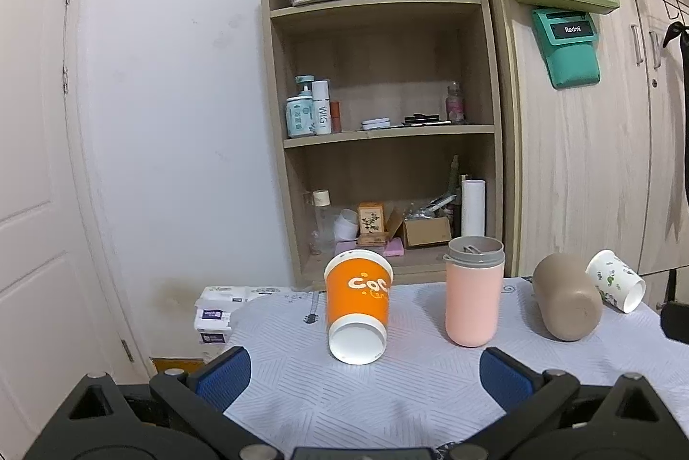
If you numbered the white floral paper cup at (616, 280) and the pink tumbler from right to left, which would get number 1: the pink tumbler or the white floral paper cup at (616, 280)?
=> the white floral paper cup
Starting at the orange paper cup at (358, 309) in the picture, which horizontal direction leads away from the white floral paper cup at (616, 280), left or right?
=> left
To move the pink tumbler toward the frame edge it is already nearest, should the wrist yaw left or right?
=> left
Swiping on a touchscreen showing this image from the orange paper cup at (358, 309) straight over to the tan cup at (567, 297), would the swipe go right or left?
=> right
